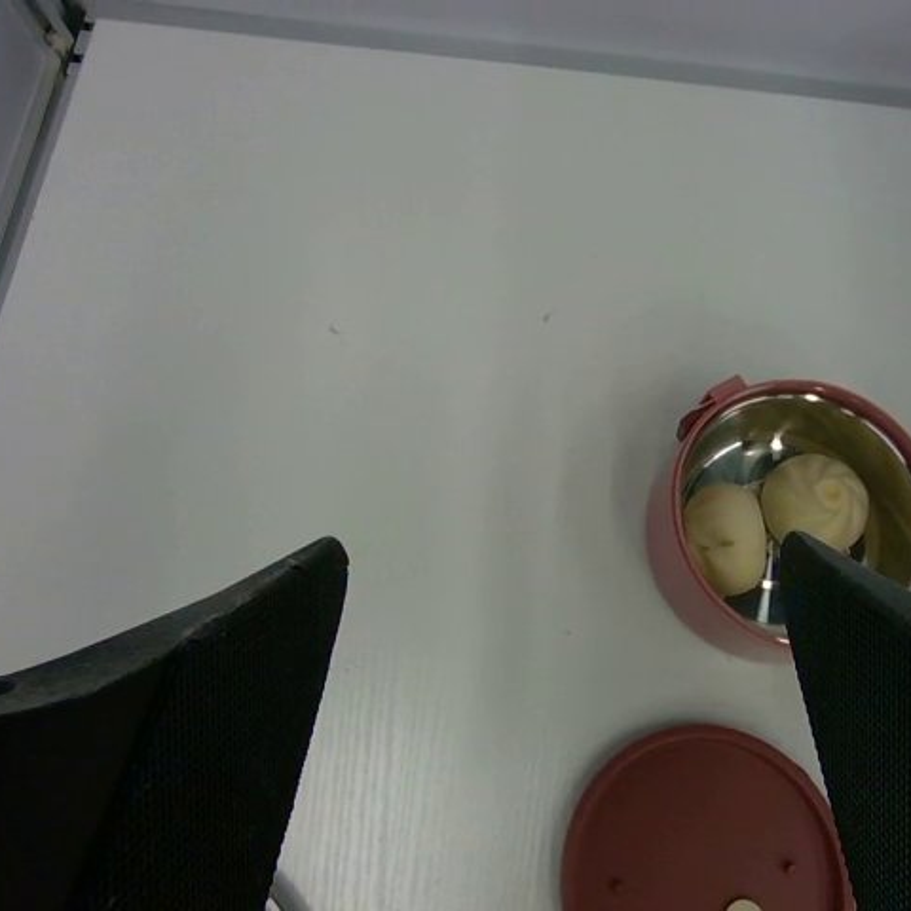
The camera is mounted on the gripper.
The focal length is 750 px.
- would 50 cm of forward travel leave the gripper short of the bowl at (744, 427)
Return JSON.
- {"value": false}
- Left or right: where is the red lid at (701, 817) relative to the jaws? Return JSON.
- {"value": "right"}
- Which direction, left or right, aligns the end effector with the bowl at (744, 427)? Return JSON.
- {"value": "right"}
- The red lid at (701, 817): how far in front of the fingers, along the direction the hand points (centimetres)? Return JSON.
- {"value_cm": 2}
